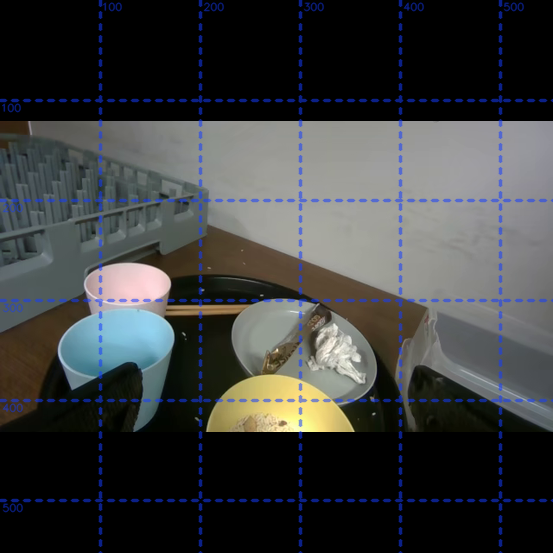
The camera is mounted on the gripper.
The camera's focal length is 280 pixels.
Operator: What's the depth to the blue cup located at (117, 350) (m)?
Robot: 0.244
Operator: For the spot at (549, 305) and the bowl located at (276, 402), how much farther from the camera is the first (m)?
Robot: 0.255
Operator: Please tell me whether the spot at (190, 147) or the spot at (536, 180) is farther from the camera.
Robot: spot at (190, 147)
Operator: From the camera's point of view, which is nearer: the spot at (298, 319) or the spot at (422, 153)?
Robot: spot at (298, 319)
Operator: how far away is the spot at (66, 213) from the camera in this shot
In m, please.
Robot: 0.514
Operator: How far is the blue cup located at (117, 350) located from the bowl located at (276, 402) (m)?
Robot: 0.151
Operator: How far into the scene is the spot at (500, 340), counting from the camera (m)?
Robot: 0.374
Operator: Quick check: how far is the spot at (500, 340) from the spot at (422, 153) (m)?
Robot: 0.338
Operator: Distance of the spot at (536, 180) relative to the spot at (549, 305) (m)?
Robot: 0.234
